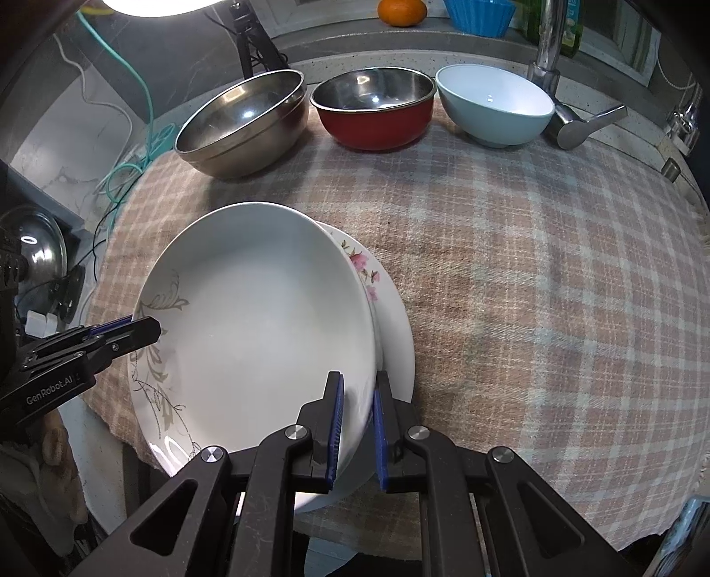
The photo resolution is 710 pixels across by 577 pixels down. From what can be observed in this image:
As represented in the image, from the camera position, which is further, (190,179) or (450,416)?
(190,179)

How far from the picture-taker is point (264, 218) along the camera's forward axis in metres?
0.145

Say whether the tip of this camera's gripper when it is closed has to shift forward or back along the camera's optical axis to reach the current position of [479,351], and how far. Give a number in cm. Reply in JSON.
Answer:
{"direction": "forward", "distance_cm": 3.0}

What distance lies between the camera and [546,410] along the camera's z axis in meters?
0.138

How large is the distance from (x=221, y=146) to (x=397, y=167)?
0.148 meters

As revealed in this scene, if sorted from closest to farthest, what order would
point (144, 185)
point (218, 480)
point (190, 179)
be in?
point (218, 480) < point (190, 179) < point (144, 185)

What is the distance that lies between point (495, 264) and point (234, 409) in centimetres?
19.6

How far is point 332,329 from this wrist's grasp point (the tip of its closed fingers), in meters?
0.031

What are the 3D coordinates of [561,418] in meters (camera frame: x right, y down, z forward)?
(0.136, 0.074, 0.134)

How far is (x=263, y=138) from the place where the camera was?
0.608 feet

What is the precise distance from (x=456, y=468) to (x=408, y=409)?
0.032 m

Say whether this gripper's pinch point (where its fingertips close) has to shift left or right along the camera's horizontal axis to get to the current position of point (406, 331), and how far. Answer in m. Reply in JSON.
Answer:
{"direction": "right", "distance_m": 0.025}

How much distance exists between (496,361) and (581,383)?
7.3 cm

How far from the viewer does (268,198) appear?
0.750 feet

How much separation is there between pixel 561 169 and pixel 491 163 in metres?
0.077

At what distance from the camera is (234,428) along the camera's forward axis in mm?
146

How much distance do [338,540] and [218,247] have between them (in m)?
0.217

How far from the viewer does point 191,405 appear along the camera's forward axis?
15.0 cm

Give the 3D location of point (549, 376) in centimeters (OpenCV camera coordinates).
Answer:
(12.6, 4.4, 14.3)

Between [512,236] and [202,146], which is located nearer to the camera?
[512,236]

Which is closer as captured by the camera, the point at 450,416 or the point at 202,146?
the point at 450,416

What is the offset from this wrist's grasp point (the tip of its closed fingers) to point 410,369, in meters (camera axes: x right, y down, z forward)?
(0.026, -0.005, 0.008)

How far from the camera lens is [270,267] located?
0.156 meters

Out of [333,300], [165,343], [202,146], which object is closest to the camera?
[333,300]

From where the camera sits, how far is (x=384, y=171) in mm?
211

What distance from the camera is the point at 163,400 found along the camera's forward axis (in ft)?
0.478

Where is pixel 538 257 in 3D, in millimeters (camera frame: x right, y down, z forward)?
(132, -37, 165)
